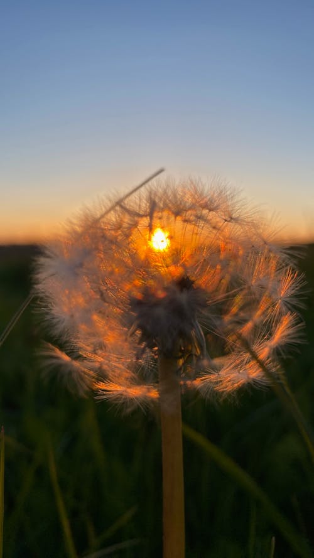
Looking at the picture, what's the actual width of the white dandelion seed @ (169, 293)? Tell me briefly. Somewhere near 4.6 cm.
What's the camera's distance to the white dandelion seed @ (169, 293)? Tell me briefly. Depth: 12.8 cm.
